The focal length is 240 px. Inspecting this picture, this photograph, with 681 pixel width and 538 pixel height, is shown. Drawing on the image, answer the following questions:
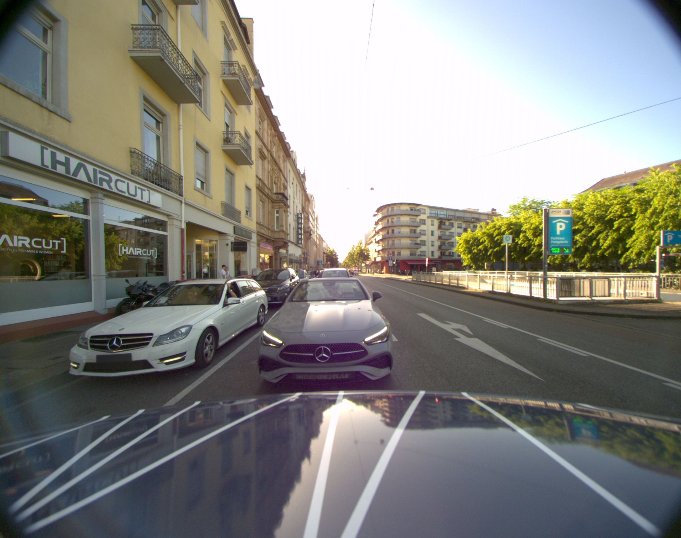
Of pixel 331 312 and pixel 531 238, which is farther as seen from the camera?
pixel 531 238

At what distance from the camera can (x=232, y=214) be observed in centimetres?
1475

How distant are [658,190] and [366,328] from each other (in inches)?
852

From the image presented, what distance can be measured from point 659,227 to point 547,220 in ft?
32.3

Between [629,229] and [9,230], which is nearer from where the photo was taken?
[9,230]

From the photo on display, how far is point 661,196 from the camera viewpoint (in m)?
14.1

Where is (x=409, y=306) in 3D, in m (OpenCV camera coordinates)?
(2.88, 1.50, 10.18)

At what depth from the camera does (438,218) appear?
215 feet

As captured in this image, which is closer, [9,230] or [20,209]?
[20,209]

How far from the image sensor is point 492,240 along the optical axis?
2907cm

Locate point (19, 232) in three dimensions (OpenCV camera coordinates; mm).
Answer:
(-11978, -1451, 8873)

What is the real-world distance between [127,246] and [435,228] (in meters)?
65.6

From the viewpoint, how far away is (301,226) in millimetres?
36047

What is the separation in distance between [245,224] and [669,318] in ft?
65.3

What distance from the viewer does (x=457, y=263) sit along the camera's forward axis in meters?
68.8

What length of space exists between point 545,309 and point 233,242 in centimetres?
1609

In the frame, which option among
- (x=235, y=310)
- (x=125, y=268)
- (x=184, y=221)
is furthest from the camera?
(x=125, y=268)

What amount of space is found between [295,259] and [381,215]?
3475 cm

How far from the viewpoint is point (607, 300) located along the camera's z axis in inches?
440

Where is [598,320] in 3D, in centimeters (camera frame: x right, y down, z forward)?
(826, 156, 770)

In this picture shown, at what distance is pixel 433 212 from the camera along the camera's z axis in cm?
6491

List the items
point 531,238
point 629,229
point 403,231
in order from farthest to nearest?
point 403,231
point 531,238
point 629,229

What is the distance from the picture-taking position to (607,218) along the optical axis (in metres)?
17.7
